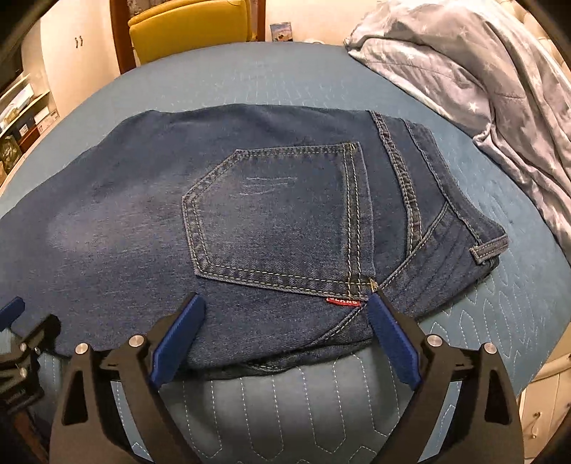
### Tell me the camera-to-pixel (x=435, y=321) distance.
5 inches

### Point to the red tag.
(x=342, y=302)

